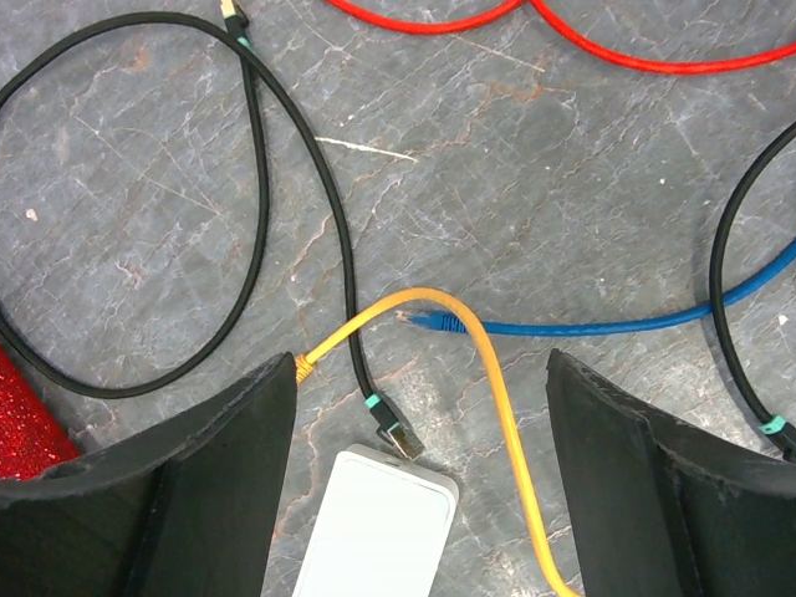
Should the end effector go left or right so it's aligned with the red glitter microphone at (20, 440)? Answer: left
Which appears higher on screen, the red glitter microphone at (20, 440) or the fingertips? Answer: the fingertips
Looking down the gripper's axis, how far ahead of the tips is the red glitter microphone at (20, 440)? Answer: around 5.5 cm
